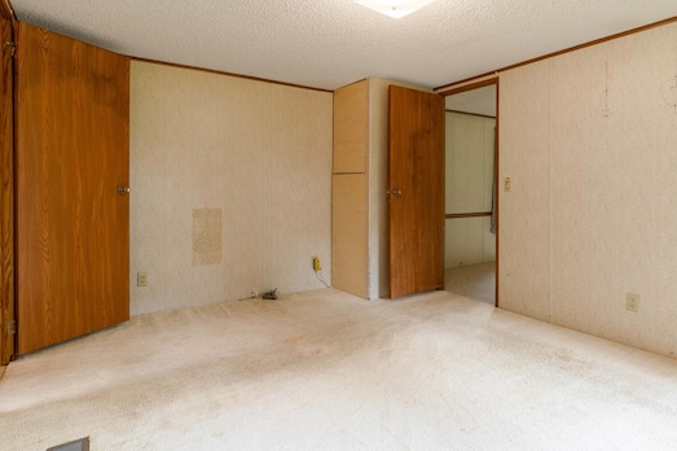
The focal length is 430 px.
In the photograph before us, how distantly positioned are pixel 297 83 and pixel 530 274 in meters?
2.86

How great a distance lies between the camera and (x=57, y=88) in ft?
9.58

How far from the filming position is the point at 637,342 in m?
2.78

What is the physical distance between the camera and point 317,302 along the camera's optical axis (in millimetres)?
4102

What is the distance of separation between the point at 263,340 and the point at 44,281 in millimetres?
1438

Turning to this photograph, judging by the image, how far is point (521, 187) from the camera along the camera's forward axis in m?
3.60

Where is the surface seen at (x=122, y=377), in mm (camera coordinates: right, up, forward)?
(-1209, -857, 2477)

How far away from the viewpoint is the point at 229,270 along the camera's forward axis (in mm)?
4182

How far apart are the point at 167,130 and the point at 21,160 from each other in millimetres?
1245

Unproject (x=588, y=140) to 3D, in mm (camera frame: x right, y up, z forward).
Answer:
(1813, 613, 3052)

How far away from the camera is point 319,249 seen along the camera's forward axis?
469cm

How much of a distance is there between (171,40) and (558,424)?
3.41 metres

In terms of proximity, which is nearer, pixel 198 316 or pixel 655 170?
pixel 655 170

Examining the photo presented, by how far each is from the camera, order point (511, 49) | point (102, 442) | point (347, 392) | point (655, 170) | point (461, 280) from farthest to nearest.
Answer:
point (461, 280)
point (511, 49)
point (655, 170)
point (347, 392)
point (102, 442)

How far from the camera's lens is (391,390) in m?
2.24

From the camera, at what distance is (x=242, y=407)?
2.10 meters

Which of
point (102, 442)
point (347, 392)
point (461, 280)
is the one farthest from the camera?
point (461, 280)

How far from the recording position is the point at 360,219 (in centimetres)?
431

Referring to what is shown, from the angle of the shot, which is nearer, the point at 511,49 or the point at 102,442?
the point at 102,442

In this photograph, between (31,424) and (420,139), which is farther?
(420,139)

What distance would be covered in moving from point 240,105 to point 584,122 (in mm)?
2957

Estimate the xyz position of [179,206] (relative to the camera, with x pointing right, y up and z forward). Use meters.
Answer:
(-1.40, 0.16, 3.92)

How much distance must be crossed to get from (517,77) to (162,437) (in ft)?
11.7
